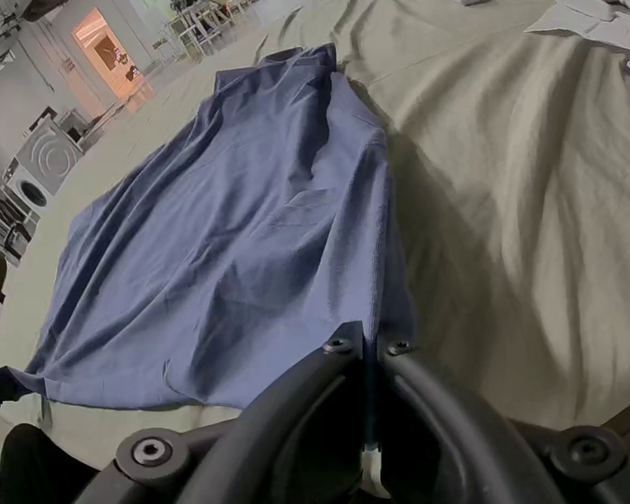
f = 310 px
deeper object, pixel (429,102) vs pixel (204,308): pixel (429,102)
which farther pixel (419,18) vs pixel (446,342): pixel (419,18)
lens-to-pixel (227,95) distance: 42.9 cm
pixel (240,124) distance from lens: 40.8 cm
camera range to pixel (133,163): 58.3 cm
